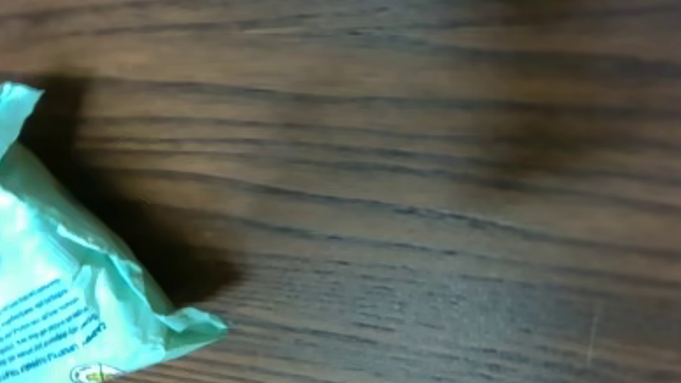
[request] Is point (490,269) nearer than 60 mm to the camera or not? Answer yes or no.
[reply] No
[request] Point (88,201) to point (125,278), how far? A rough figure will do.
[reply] 34 mm
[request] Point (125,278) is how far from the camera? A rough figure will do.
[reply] 121 mm
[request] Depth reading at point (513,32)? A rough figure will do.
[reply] 109 mm
